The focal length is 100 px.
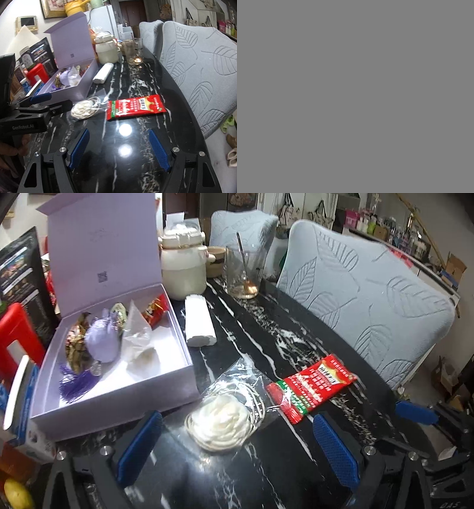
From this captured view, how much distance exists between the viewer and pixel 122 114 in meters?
0.211

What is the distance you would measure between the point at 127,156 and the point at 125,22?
4.083m

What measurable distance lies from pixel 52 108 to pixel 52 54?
0.492m

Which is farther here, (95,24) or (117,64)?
(95,24)

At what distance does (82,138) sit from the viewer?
9.7 cm

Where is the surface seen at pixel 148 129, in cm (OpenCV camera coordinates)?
(6.1, 6.6, 18.2)

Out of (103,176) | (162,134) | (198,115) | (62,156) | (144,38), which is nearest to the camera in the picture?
(62,156)

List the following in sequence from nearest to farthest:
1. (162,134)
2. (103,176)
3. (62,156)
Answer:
(62,156) → (103,176) → (162,134)

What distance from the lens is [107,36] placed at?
36.5 centimetres

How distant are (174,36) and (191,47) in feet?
0.344

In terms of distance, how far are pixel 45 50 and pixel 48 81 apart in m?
0.201

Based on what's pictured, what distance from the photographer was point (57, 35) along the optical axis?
0.356 meters

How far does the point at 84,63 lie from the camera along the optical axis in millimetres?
429

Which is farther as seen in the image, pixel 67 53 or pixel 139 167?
pixel 67 53

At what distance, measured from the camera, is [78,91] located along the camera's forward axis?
26.6 cm

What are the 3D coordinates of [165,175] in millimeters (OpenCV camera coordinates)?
(77, 128, 108)

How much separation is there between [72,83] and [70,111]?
11.2 cm

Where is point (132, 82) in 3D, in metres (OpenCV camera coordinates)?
(0.043, -0.044, 0.311)

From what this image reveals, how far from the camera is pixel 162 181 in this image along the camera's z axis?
0.100 metres

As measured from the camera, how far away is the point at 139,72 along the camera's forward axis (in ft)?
1.153

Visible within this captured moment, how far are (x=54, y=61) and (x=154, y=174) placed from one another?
2.062 ft

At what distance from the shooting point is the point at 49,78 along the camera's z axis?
1.365 ft

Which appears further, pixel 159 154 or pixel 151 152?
pixel 151 152
